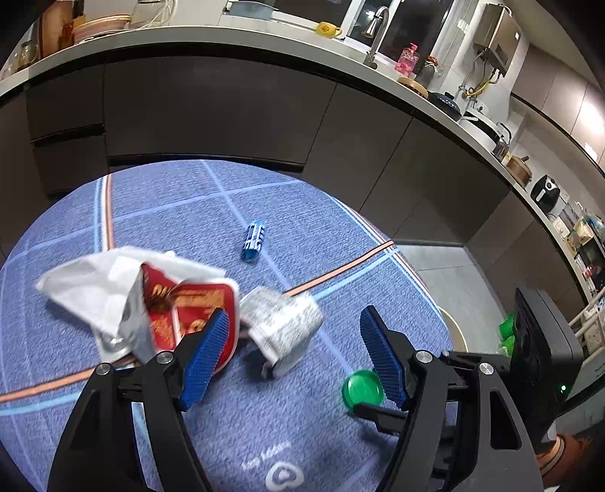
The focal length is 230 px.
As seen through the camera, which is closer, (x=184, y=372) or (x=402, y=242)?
(x=184, y=372)

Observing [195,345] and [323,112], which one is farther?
[323,112]

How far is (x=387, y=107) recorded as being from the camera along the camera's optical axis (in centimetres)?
62.8

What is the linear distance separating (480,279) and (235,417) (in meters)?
2.038

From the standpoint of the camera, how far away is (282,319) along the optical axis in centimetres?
12.0

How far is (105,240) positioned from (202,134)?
1.728ft

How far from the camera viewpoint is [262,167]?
727 millimetres

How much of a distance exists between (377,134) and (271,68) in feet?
1.418

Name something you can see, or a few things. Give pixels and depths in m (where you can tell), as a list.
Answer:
- blue candy wrapper (253, 240): 0.216 m
- green lid (362, 387): 0.162 m
- white counter (264, 41)
- folded white printed carton (281, 326): 0.118 m

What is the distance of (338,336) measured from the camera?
197 millimetres

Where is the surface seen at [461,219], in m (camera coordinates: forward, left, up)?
(1.309, -1.143, 0.243)

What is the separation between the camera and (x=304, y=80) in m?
0.519

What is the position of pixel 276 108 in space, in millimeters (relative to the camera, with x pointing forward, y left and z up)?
(574, 61, 422)

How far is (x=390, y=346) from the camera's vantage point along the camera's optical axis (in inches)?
3.26

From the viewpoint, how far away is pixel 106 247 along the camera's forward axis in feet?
0.570

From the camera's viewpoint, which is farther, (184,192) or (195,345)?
(184,192)

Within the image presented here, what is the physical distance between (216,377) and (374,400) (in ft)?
0.419

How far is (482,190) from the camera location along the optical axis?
111.0cm
